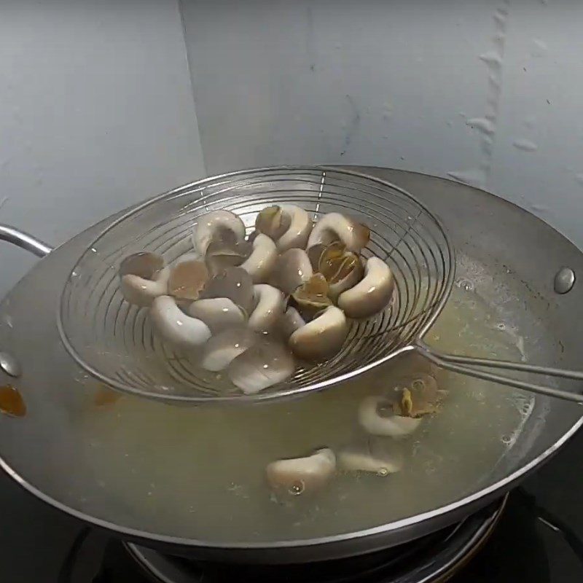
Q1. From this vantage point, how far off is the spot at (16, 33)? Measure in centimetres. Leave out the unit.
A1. 59.9

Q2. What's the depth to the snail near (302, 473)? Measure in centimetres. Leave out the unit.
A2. 48.5

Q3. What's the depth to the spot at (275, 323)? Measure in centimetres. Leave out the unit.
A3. 53.7

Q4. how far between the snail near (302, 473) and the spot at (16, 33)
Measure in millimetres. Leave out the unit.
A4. 292

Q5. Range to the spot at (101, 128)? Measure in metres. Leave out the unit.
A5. 0.672

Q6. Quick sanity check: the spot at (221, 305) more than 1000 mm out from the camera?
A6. no

